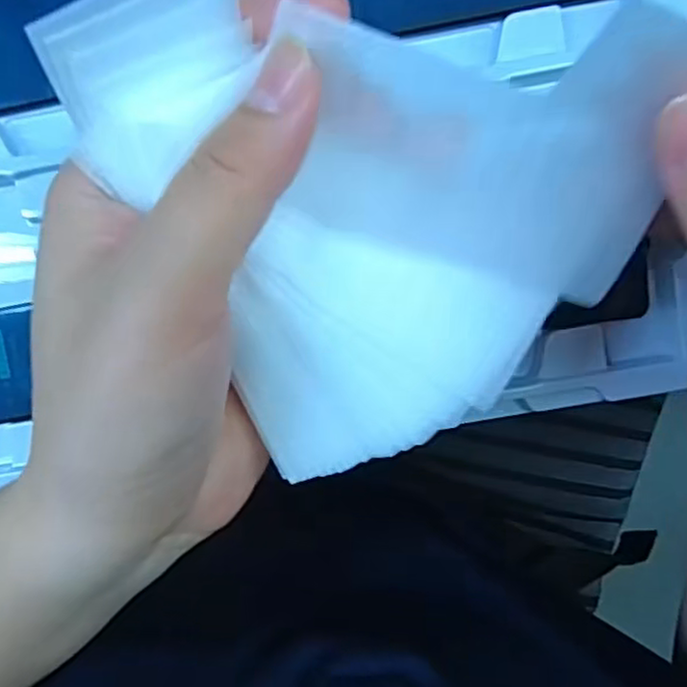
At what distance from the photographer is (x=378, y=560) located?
300 millimetres

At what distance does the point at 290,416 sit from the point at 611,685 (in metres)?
0.158

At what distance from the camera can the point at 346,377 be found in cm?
16.7

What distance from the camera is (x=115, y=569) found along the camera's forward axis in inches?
6.46

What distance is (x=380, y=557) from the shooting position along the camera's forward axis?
0.303 meters

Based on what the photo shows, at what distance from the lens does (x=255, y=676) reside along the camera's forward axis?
0.212 metres

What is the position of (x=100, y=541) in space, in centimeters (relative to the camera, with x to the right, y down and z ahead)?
(-5.7, 4.7, 15.3)

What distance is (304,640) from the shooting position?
231 millimetres

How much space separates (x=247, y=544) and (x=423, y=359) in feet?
0.569

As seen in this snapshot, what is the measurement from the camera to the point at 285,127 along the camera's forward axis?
0.440 feet

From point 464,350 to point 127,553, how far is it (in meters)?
0.096

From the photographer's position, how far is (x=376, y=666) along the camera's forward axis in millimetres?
220

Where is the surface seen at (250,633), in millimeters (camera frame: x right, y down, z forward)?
(-33, 102, 231)

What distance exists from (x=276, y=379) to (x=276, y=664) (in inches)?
4.32

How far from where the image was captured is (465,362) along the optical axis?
0.169m

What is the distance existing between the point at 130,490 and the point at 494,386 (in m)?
0.090

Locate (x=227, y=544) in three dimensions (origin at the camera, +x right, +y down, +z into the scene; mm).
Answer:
(-54, 92, 300)
